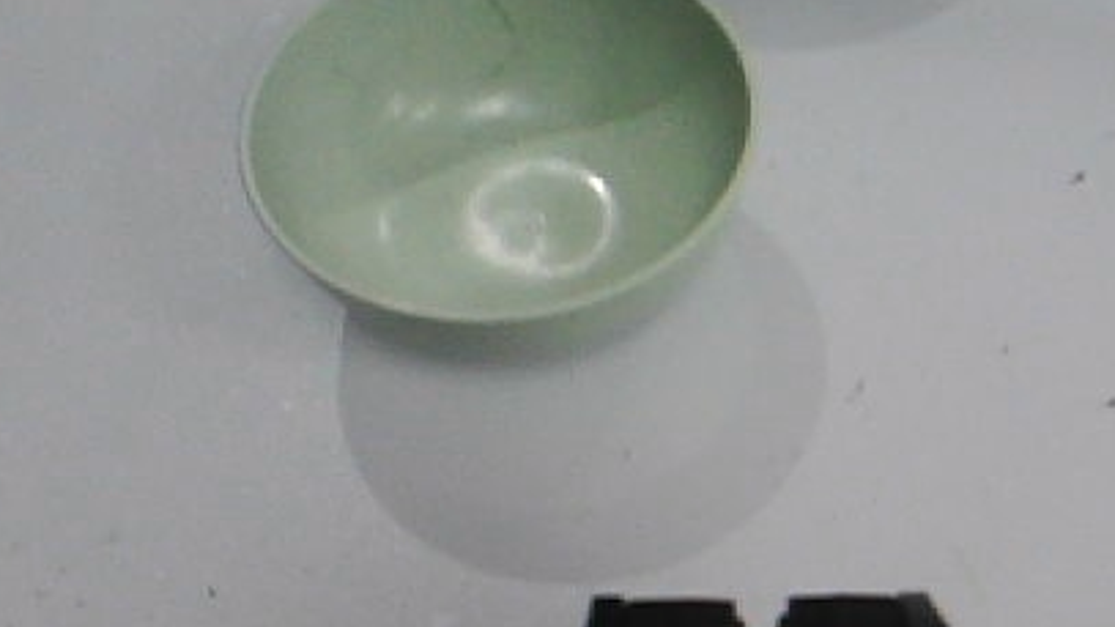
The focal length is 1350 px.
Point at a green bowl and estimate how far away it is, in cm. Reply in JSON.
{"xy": [499, 135], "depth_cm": 42.5}
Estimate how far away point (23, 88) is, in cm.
43.1
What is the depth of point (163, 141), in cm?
42.1
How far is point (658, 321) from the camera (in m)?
0.388
